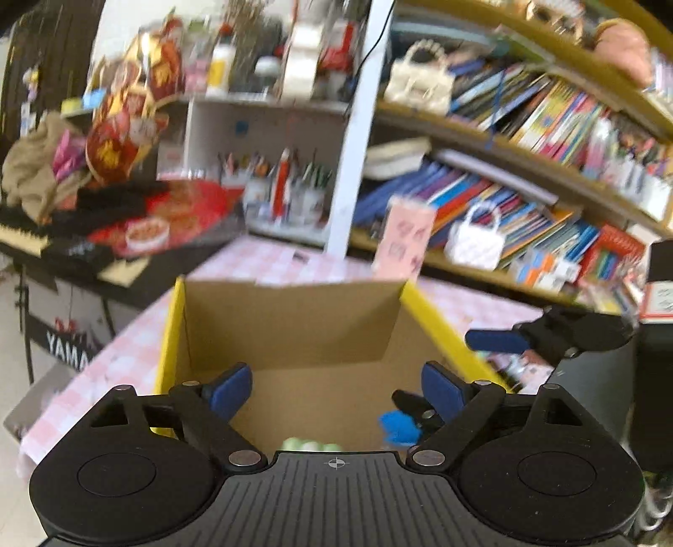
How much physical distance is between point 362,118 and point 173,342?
1.655 feet

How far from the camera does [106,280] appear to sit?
1.334 ft

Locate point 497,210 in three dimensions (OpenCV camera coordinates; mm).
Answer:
(347, -175, 612)

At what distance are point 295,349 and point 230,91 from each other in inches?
24.88

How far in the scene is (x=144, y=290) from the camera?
0.411 meters

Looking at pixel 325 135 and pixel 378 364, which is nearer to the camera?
pixel 378 364

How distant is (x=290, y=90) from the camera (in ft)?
1.522

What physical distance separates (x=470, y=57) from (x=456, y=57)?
3.4cm

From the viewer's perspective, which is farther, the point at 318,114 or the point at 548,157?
the point at 318,114

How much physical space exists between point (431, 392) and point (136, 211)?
64.1 cm

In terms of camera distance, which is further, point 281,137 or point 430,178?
point 281,137

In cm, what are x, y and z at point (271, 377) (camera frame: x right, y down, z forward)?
(-7.5, 9.7, 33.5)

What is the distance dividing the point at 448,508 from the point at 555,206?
809 mm

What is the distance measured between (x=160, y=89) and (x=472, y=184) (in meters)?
0.749

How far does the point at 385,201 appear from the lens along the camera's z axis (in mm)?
671

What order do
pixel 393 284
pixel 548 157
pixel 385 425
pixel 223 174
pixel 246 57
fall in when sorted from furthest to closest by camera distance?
pixel 223 174 > pixel 246 57 > pixel 548 157 > pixel 393 284 > pixel 385 425

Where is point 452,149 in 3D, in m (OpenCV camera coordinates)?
(0.249, -0.307, 0.608)

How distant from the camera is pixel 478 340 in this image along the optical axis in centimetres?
22.1

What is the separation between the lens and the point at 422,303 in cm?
30.7

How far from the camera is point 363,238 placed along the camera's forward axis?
0.663 metres

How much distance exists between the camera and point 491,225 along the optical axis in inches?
24.81

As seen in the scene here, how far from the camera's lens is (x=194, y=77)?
58.7 centimetres

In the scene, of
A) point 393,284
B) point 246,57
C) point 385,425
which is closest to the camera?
point 385,425
